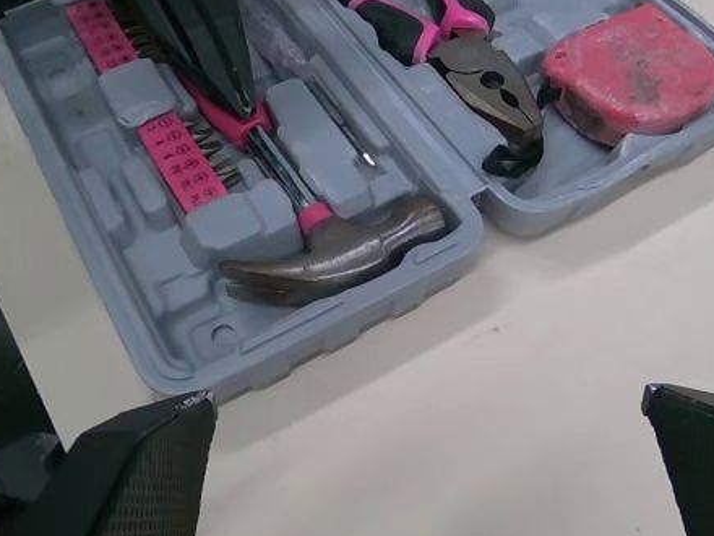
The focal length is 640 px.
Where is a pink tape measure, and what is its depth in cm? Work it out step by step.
Position in the image: (633, 69)
Edges: (559, 111), (704, 46)
Size in the image = √((704 − 559)² + (111 − 46)²) = 159 px
Actual size ≈ 6.1 cm
Depth = focal length × actual size ÷ size in the image = 640 × 6.1 ÷ 159 = 24.6 cm
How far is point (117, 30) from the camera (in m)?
0.26
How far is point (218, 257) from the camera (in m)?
0.21
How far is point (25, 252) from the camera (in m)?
0.23
